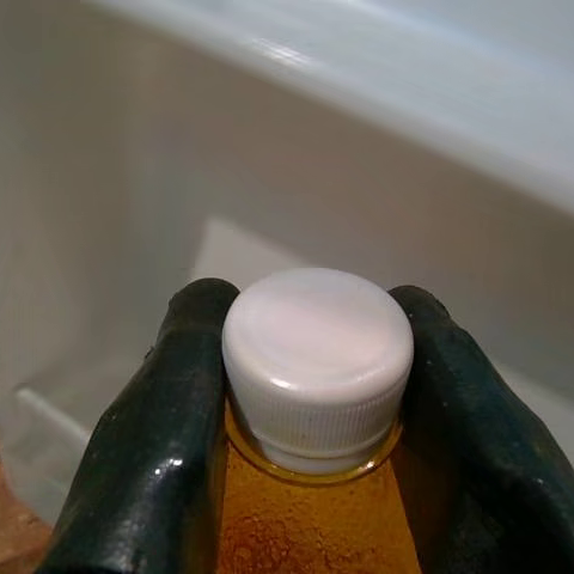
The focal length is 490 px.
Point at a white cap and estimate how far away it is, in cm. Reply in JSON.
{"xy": [317, 341], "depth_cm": 6.9}
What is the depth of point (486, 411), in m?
0.061
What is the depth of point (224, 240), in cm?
20.7
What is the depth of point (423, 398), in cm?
6.9
